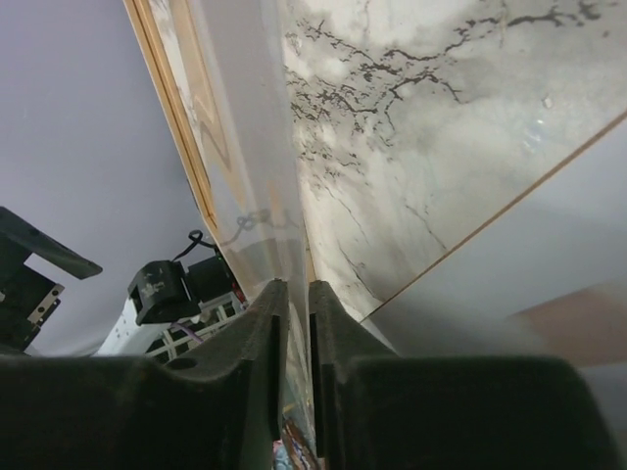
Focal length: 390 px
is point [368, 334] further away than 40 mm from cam yes
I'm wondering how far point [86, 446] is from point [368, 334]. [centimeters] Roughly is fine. My estimate is 7 cm.
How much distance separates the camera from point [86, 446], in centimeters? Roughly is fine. 3 cm, roughly.
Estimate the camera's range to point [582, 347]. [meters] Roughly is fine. It's 0.06 m away.
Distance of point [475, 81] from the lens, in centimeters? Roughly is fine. Close to 7 cm.
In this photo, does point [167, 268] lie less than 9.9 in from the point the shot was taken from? no
